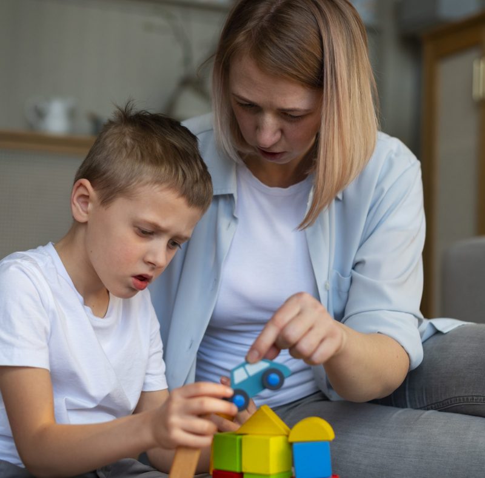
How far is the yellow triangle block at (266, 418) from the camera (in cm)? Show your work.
Endpoints: (236, 431), (289, 433)
Actual span ≈ 6.5 cm
Span in pixels = √((289 − 236)² + (433 − 431)²) = 53 px
Focal length ≈ 750 px
Depth = focal length × actual span ÷ span in pixels = 750 × 6.5 ÷ 53 = 92.0 cm
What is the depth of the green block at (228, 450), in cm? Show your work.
Endpoints: (226, 432), (226, 471)
Actual span ≈ 4.8 cm
Span in pixels = 471 − 432 = 39 px
Depth = focal length × actual span ÷ span in pixels = 750 × 4.8 ÷ 39 = 92.3 cm
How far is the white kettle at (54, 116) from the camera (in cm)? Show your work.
Endpoints: (27, 114), (74, 114)
Actual span ≈ 20.5 cm
Span in pixels = 74 − 27 = 47 px
Depth = focal length × actual span ÷ span in pixels = 750 × 20.5 ÷ 47 = 327.1 cm
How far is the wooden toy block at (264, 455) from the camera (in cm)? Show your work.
Endpoints: (241, 455), (291, 455)
Actual span ≈ 5.9 cm
Span in pixels = 291 − 241 = 50 px
Depth = focal length × actual span ÷ span in pixels = 750 × 5.9 ÷ 50 = 88.5 cm
